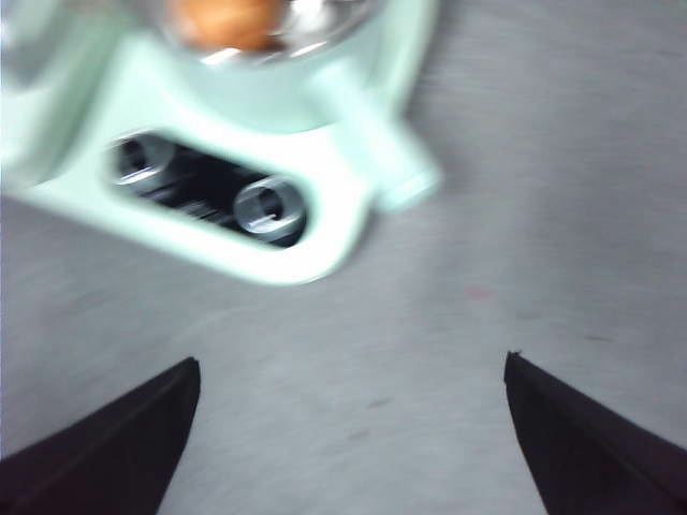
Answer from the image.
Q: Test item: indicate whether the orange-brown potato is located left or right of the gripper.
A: left
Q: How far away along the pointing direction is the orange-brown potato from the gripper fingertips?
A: 163mm
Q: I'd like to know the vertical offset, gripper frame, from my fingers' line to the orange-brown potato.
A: up 92mm
